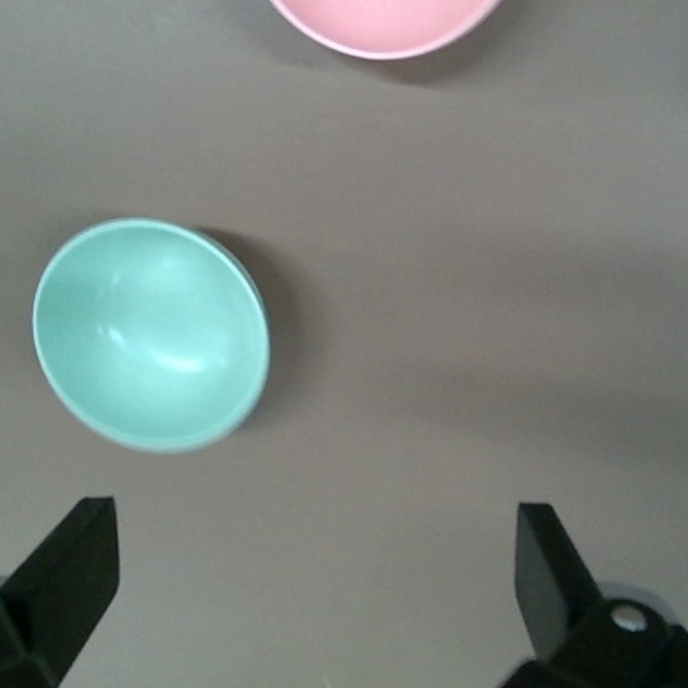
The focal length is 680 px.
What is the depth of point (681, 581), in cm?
44.7
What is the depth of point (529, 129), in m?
0.385
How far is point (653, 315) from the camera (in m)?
0.405
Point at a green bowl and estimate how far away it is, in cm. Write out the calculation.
Location: (150, 332)
Endpoints: (34, 336), (267, 336)
Apparent size = 267 − 34 = 233 px
True size ≈ 13.4 cm
Distance = focal length × true size ÷ apparent size = 680 × 13.4 ÷ 233 = 39.1 cm
